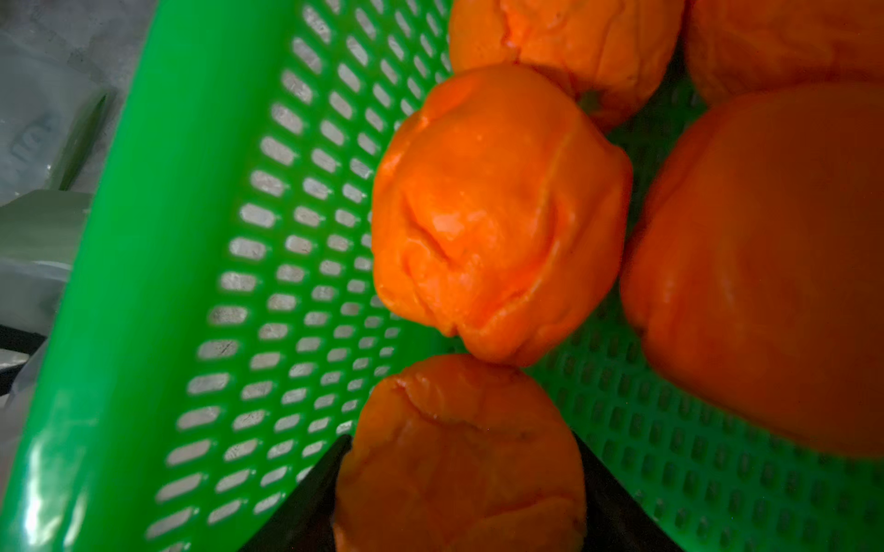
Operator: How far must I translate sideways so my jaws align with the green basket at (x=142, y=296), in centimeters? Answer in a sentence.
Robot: Laterally, the green basket at (x=142, y=296) lies away from the gripper tips by 6.3 cm left.
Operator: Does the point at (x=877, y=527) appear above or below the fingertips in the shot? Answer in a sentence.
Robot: In the shot, the point at (x=877, y=527) is below the fingertips.
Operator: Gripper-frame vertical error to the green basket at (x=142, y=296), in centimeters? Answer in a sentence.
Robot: In the gripper frame, the vertical correction needed to align with the green basket at (x=142, y=296) is 5.6 cm up.
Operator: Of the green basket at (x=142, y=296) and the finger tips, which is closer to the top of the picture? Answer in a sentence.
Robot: The green basket at (x=142, y=296) is closer to the top edge than the finger tips.
